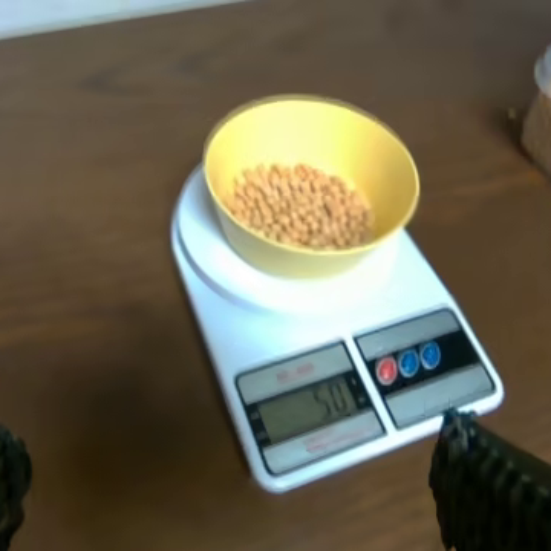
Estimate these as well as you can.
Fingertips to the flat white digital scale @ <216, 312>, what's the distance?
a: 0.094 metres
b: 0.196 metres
b
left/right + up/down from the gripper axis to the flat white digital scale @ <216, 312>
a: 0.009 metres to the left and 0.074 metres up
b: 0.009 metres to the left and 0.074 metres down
b
